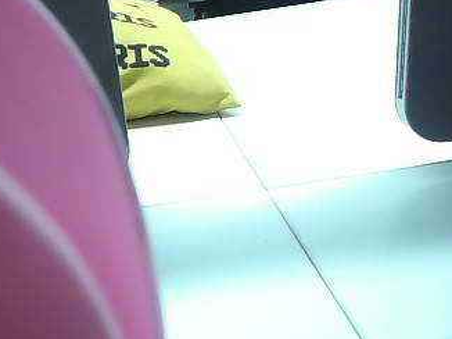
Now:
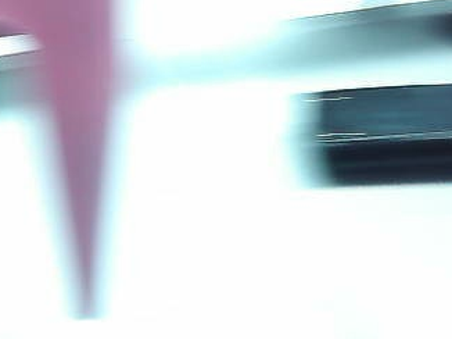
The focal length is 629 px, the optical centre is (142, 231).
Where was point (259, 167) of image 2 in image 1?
out of view
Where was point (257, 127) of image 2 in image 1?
out of view
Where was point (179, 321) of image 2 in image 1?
out of view
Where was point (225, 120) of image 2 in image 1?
[330, 324]
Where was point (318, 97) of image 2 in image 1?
out of view
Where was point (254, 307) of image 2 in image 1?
out of view
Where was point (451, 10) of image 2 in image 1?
out of view
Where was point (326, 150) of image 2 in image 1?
out of view
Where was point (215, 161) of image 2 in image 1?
out of view
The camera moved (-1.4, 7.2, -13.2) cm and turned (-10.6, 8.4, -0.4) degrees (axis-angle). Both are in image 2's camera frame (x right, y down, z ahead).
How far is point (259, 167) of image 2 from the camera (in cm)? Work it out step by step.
Match in image 1: out of view, so can't triangulate
Depth by eye: about 43.0 cm
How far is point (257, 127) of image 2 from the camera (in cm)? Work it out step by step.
Match in image 1: out of view, so can't triangulate
Depth by eye: about 47.4 cm
